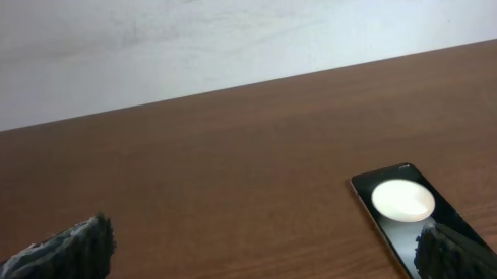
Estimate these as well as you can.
What's the left-right separation from the fingertips to the phone? Reply in plain English. Maybe 111 mm to the right.
how far do I still have to push forward to be even with the phone
Reply in plain English. 144 mm or so.
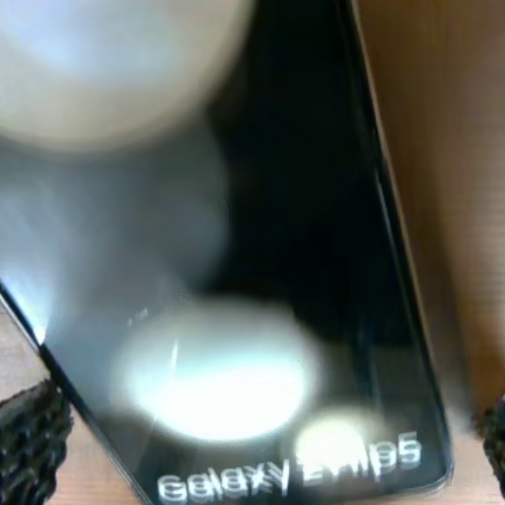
What's the left-right separation from the fingertips to the phone? Reply in plain English. Maybe 15 mm to the left.
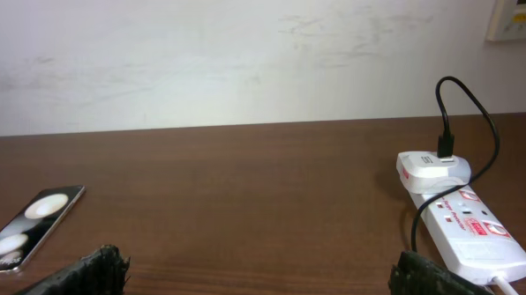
What's the left-right separation from the fingertips to the phone? Reply in plain English. Maybe 307 mm to the left.
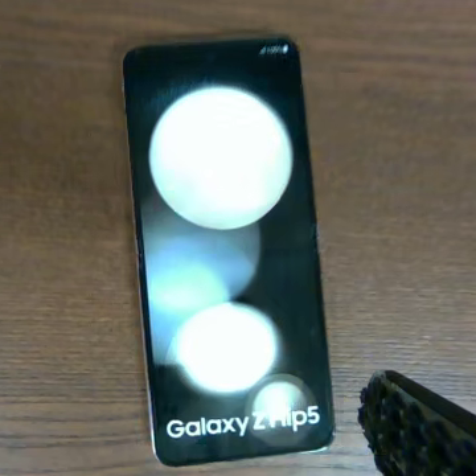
What's the left-right separation from the fingertips to the phone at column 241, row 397? Reply in plain English. Maybe 27 mm to the right.
